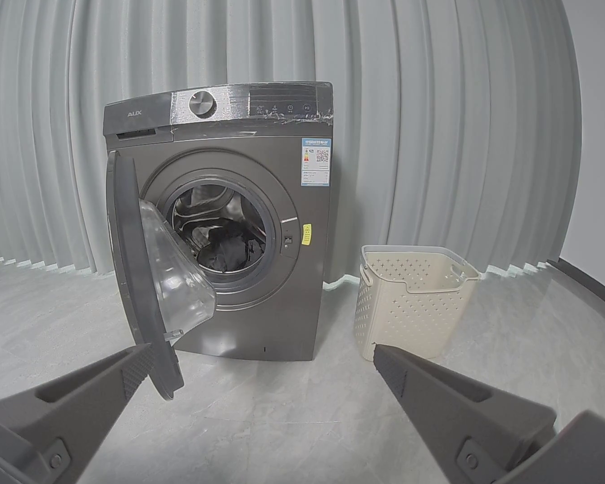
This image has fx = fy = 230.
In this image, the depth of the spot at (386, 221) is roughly 117.9 centimetres.
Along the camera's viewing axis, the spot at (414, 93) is 94.7 centimetres out.
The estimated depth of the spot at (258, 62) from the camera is 81.4 centimetres.
